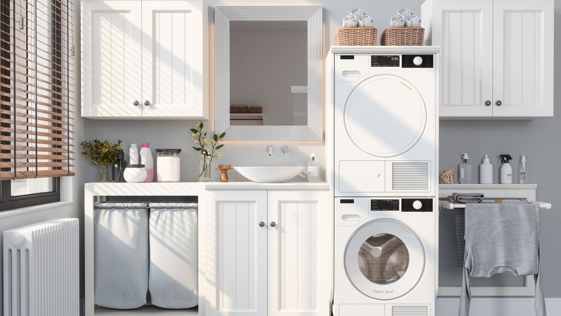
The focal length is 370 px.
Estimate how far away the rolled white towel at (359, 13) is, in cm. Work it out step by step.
Edge pixels: (350, 13), (366, 13)
Real size ≈ 9.7 cm
Size in pixels = 366 - 350 = 16 px
Depth = focal length * real size / size in pixels = 370 * 9.7 / 16 = 224.3 cm
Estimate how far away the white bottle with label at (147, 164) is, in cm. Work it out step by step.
Edge pixels: (144, 142), (151, 182)
Real size ≈ 27.5 cm
Size in pixels = sqrt((151 - 144)^2 + (182 - 142)^2) = 41 px
Depth = focal length * real size / size in pixels = 370 * 27.5 / 41 = 248.2 cm
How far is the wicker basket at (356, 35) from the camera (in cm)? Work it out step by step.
Edge pixels: (334, 36), (377, 36)
Real size ≈ 25.5 cm
Size in pixels = 377 - 334 = 43 px
Depth = focal length * real size / size in pixels = 370 * 25.5 / 43 = 219.4 cm
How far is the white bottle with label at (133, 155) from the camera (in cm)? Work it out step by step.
Edge pixels: (134, 143), (134, 164)
Real size ≈ 14.3 cm
Size in pixels = 164 - 143 = 21 px
Depth = focal length * real size / size in pixels = 370 * 14.3 / 21 = 252.0 cm
